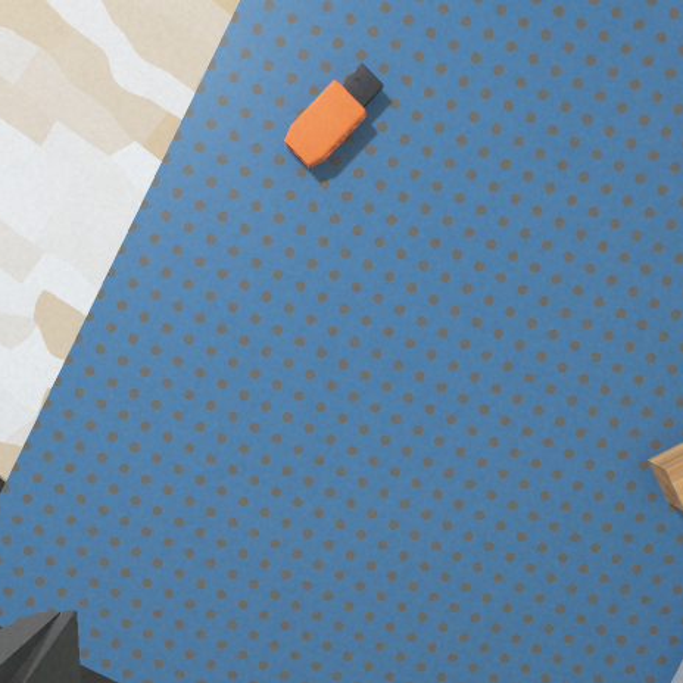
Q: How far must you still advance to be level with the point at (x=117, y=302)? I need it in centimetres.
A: 17.4 centimetres
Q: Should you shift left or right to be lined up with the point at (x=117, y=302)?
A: left
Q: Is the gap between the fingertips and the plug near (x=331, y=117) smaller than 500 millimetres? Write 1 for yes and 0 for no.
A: 1
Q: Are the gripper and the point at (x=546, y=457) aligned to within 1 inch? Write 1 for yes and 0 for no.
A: 0
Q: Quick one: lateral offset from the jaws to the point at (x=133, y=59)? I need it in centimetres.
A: left by 8.4 centimetres
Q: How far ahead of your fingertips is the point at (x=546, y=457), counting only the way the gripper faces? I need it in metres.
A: 0.173 metres
